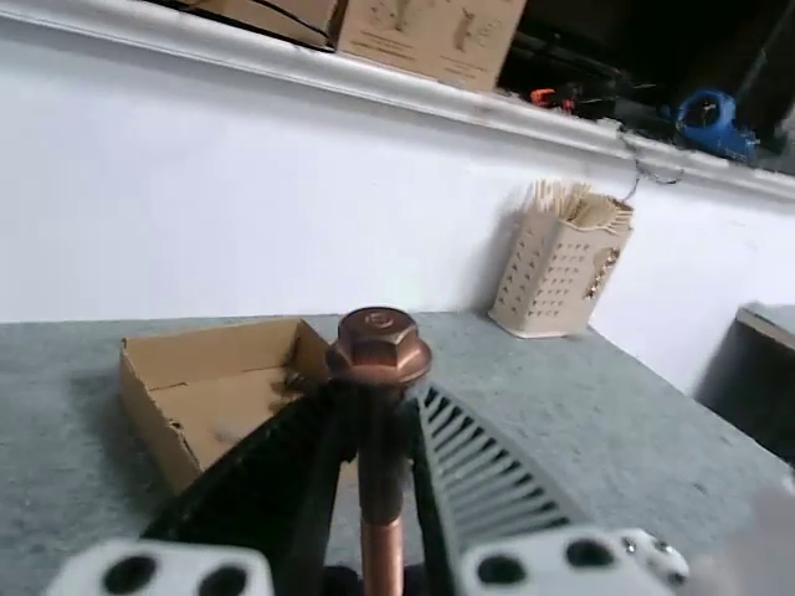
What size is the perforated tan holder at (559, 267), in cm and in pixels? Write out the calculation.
Actual size ≈ 15.0 cm
Opposite edges: (534, 337), (576, 228)
Apparent size = √((576 - 534)² + (337 - 228)²) = 117 px
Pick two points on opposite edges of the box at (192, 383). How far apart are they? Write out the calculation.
Actual size ≈ 13.9 cm
Opposite edges: (136, 427), (276, 319)
Apparent size = √((276 - 136)² + (427 - 319)²) = 177 px
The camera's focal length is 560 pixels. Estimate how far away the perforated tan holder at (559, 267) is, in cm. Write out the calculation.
Distance = focal length · actual size / apparent size = 560 · 15.0 / 117 = 71.8 cm
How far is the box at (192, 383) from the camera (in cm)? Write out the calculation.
Distance = focal length · actual size / apparent size = 560 · 13.9 / 177 = 44.0 cm
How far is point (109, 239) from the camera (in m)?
0.478
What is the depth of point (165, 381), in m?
0.437
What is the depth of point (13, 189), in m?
0.425
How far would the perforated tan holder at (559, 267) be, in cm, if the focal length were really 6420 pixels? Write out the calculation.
Distance = focal length · actual size / apparent size = 6420 · 15.0 / 117 = 823.1 cm
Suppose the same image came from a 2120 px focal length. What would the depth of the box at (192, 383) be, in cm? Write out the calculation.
Distance = focal length · actual size / apparent size = 2120 · 13.9 / 177 = 166.5 cm
